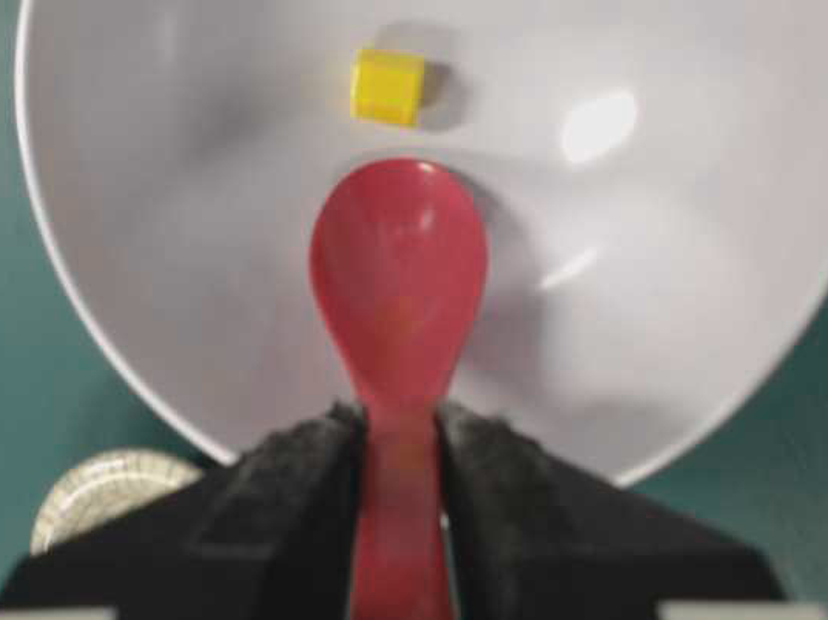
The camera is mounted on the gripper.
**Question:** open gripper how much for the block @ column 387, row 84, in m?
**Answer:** 0.016 meters

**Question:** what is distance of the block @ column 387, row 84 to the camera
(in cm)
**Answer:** 22.4 centimeters

